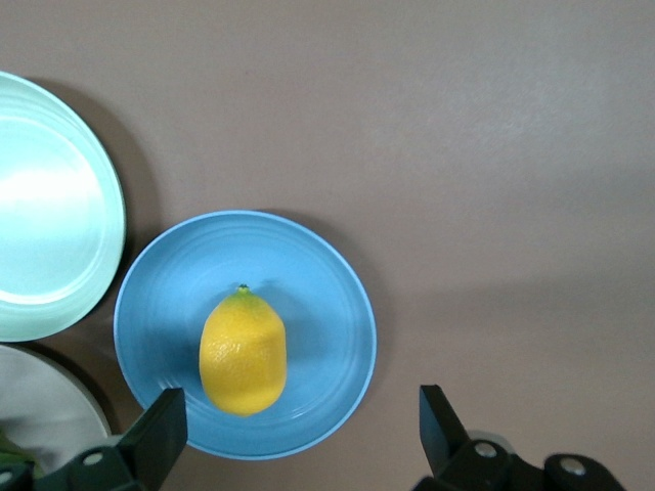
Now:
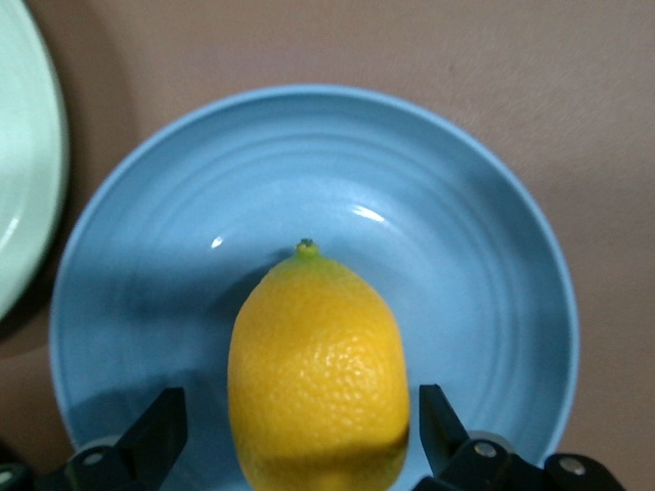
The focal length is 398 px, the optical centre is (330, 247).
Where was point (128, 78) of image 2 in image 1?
[156, 187]
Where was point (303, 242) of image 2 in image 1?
[240, 286]
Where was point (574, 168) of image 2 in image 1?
[394, 249]
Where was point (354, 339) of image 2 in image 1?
[254, 337]
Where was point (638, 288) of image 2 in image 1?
[427, 315]
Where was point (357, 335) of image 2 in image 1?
[256, 335]
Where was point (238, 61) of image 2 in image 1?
[215, 182]
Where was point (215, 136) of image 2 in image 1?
[200, 228]
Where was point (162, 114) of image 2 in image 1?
[173, 207]
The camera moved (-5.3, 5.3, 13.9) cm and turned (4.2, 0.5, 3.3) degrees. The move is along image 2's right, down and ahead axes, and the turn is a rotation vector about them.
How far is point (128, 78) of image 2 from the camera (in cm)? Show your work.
Same point in image 1: (156, 187)
Lens distortion: small
Corrected for the turn = (156, 187) rotated by (-4.2, -0.5, -3.3) degrees = (151, 227)
Disparity in y = 227 − 78 = 149 px
Pixels from centre = 227 − 247 = -20 px
Depth = (focal length × move down − pixels from centre × move ahead) / disparity = (398 × 5.3 − (-20) × 13.9) / 149 = (2109.4 − (-278)) / 149 = 2387.4 / 149 = 16.0 cm
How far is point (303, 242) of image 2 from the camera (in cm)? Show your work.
Same point in image 1: (240, 286)
Lens distortion: small
Corrected for the turn = (240, 286) rotated by (-4.2, -0.5, -3.3) degrees = (239, 321)
Disparity in y = 321 − 242 = 79 px
Pixels from centre = 321 − 247 = 74 px
Depth = (focal length × move down − pixels from centre × move ahead) / disparity = (398 × 5.3 − 74 × 13.9) / 79 = (2109.4 − 1028.6) / 79 = 1080.8 / 79 = 13.7 cm
